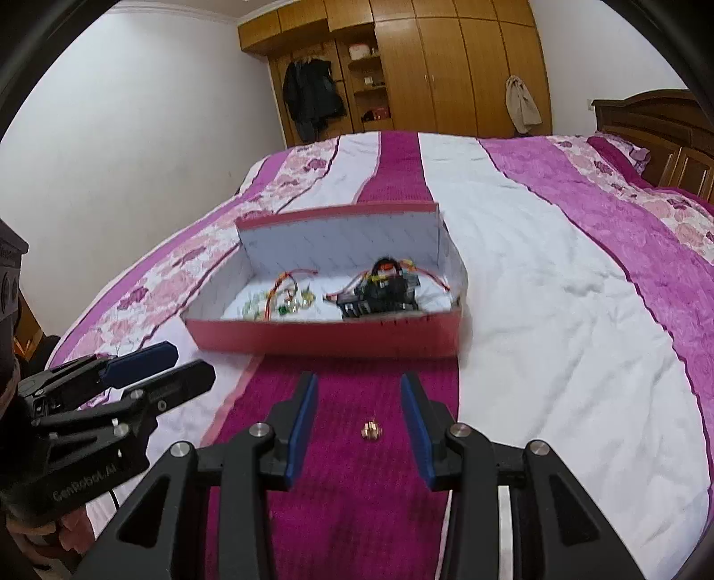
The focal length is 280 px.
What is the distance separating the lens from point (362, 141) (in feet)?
3.630

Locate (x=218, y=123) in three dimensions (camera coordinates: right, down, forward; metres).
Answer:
(-1.241, -1.668, 1.802)

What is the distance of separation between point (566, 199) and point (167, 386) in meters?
0.786

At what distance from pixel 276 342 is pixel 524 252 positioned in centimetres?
32.5

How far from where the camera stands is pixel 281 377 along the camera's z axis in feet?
0.738

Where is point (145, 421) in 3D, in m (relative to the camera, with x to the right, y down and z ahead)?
(-0.088, 0.047, 0.081)

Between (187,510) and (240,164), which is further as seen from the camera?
(240,164)

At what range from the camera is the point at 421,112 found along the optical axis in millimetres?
1988

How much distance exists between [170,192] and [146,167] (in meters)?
0.292

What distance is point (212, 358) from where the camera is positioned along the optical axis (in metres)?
0.256

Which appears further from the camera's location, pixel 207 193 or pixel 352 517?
pixel 207 193

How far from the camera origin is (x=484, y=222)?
0.407 metres

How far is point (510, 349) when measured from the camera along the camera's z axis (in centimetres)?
20.5

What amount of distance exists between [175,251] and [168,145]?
5.246 feet

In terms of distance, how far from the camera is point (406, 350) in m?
0.215

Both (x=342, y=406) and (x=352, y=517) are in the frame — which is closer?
(x=352, y=517)

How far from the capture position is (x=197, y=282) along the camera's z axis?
0.407 m

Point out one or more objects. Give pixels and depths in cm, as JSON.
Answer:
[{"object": "bedspread", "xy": [558, 321], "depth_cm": 21.4}]
